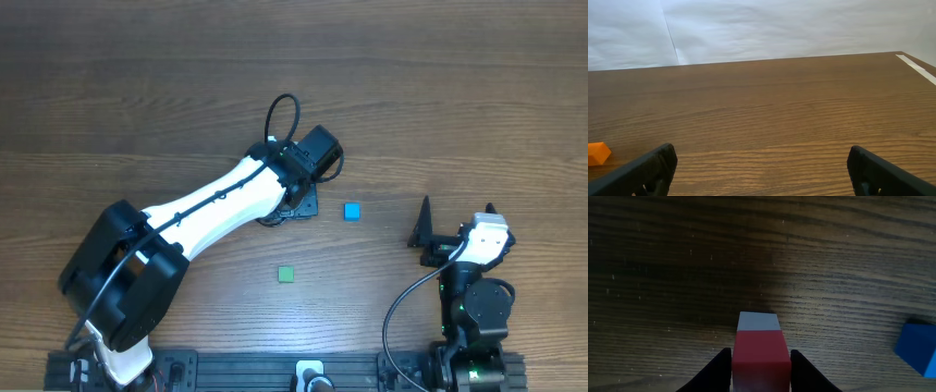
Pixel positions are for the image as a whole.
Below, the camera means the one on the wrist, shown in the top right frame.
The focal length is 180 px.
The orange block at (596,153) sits 0.32 meters from the gripper's fingertips.
